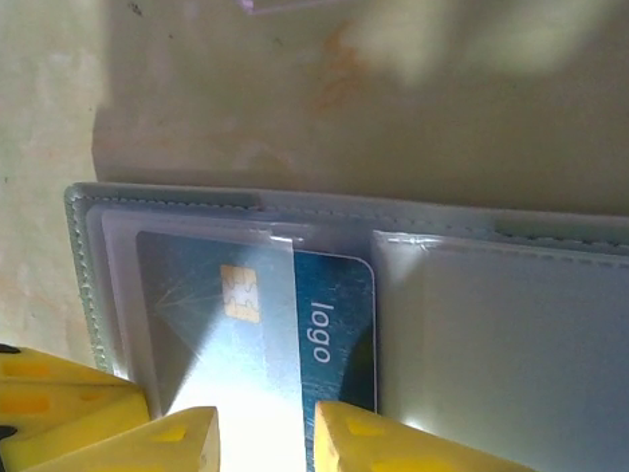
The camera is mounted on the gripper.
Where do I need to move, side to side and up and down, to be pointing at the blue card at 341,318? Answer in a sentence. Correction is 0.013 metres right and 0.020 metres up.
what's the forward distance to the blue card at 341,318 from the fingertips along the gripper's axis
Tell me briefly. 0.006 metres more.
